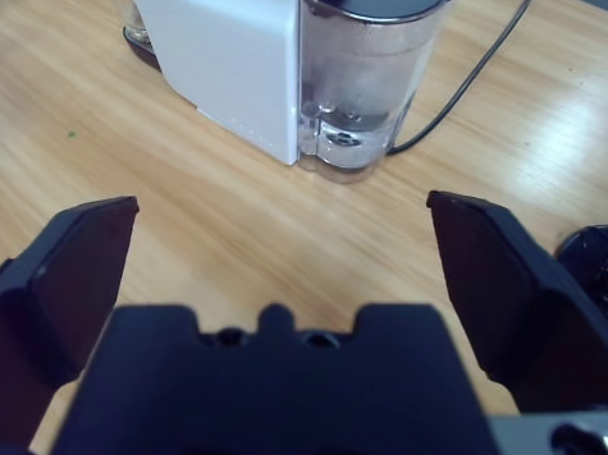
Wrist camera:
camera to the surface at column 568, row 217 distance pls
approximately 34.3 cm
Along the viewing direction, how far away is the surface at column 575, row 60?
approximately 43.1 cm
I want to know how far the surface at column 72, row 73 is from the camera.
approximately 41.2 cm
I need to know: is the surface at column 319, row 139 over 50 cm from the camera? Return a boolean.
false
